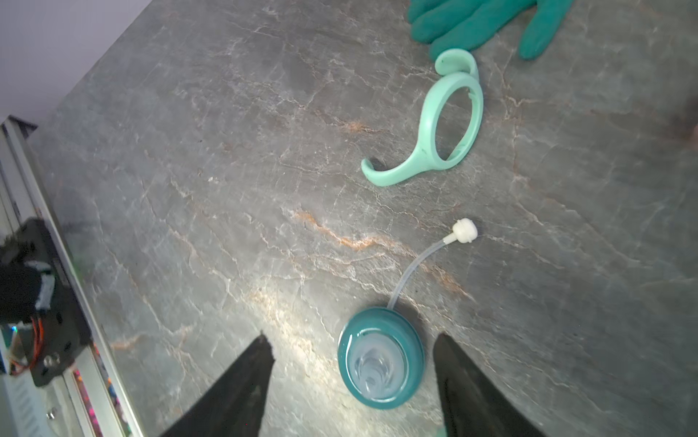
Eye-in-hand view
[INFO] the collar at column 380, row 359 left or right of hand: right
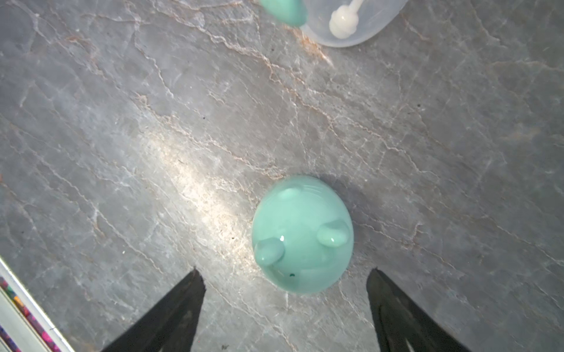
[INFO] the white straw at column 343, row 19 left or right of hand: right
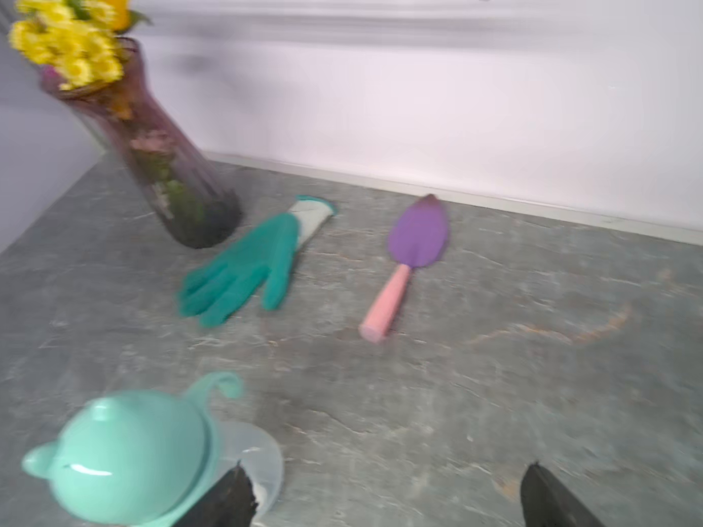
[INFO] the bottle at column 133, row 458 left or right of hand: left
